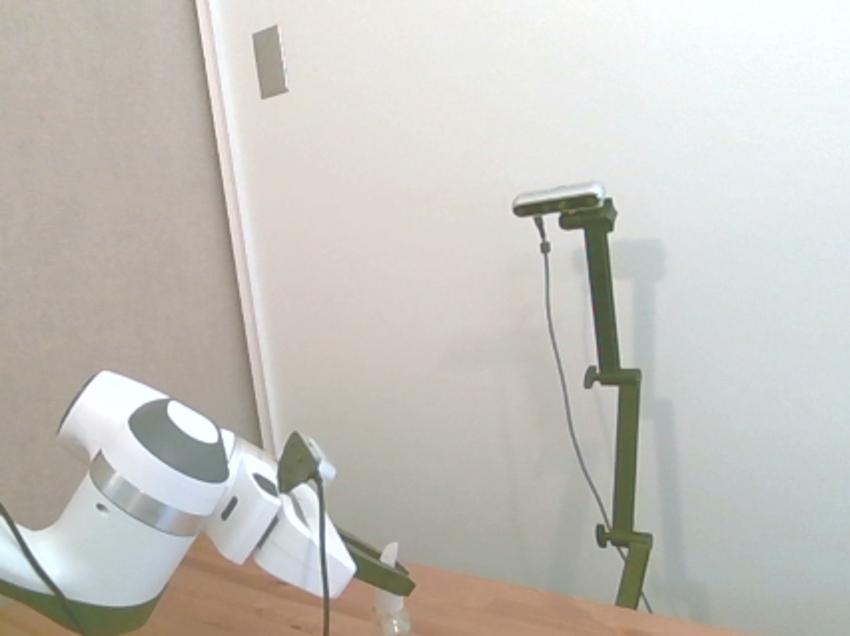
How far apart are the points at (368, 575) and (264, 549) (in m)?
0.137
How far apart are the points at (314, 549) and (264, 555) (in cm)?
4.1
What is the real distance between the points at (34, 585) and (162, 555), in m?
0.090
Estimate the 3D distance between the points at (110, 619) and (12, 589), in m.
0.072
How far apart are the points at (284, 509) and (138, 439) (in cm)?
14.2
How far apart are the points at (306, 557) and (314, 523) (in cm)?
6.6
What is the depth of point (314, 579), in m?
0.632
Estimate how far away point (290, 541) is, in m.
0.625
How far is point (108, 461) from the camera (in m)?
0.564
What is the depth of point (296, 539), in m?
0.625
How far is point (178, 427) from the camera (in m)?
0.569
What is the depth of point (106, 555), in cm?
56.0
